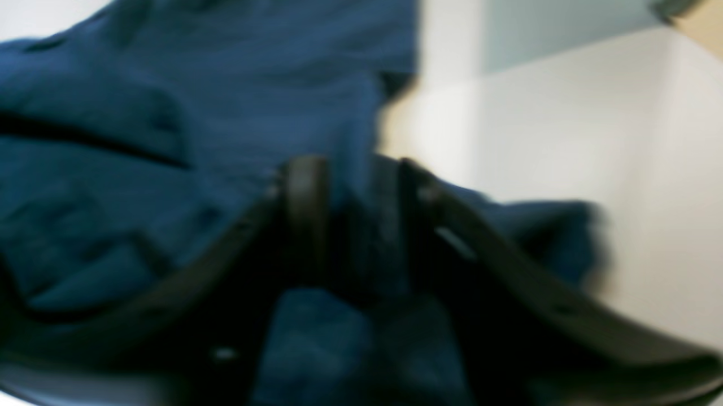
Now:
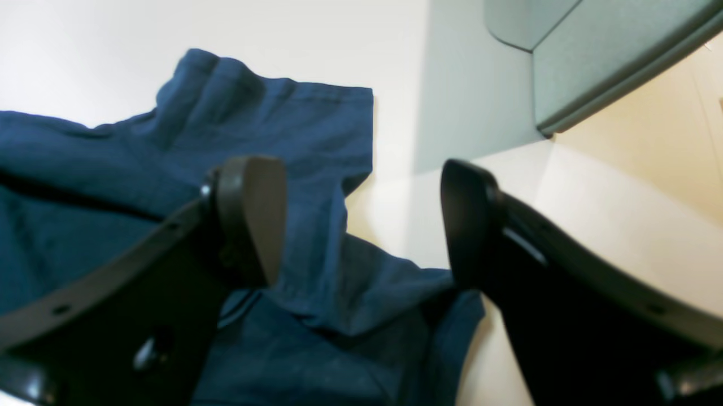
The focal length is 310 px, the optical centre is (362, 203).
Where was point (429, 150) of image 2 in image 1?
[497, 44]
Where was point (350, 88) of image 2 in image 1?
out of view
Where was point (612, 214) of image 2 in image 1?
out of view
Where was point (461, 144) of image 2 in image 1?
[541, 35]
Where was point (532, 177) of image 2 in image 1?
[650, 77]
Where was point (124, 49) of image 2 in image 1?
out of view
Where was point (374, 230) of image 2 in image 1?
[426, 154]
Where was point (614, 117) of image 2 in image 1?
out of view
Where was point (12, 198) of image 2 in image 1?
out of view
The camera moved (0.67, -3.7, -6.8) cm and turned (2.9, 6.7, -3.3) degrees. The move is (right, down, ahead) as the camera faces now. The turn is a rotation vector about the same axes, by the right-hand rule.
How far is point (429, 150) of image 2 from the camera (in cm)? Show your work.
Match in image 1: (497, 44)
Lens distortion: small
With the camera's turn undone = (497, 44) rotated by (-2.9, -6.7, 3.3) degrees = (461, 76)
Shift in y = 76 - 150 = -74 px
Pixels from centre = 76 - 203 = -127 px
Depth = (focal length · move down - pixels from centre · move ahead) / shift = (310 · (-3.7) - (-127) · (-6.8)) / (-74) = (-1147 - 863.6) / (-74) = -2010.6 / (-74) = 27.2 cm
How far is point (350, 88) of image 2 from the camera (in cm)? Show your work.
Match in image 1: out of view, so can't triangulate
Depth by eye ≈ 26.5 cm
